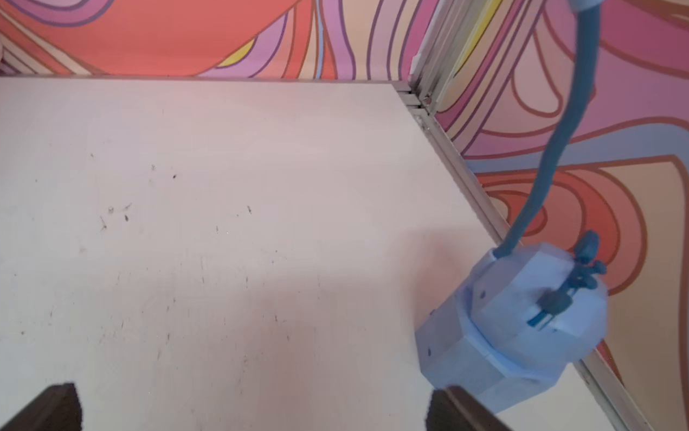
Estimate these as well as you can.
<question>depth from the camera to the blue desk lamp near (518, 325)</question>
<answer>192 millimetres</answer>
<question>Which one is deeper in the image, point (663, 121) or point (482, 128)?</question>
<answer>point (482, 128)</answer>
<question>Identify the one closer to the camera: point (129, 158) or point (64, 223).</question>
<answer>point (64, 223)</answer>
